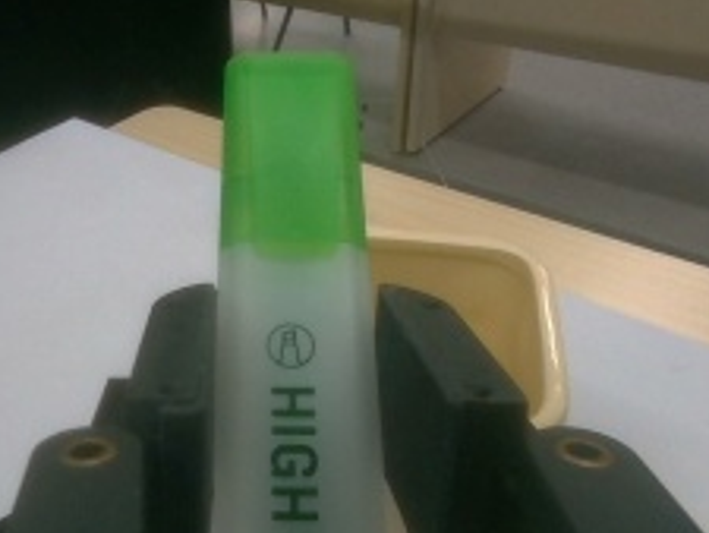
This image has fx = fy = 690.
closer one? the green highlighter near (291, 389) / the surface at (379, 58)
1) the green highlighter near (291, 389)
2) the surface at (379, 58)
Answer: 1) the green highlighter near (291, 389)
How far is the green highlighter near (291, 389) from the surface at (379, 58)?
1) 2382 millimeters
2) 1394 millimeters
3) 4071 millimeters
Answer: 1) 2382 millimeters
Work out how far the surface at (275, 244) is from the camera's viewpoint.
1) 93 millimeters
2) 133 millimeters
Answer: 1) 93 millimeters
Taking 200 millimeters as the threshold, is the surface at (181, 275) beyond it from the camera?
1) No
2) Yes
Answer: 2) Yes
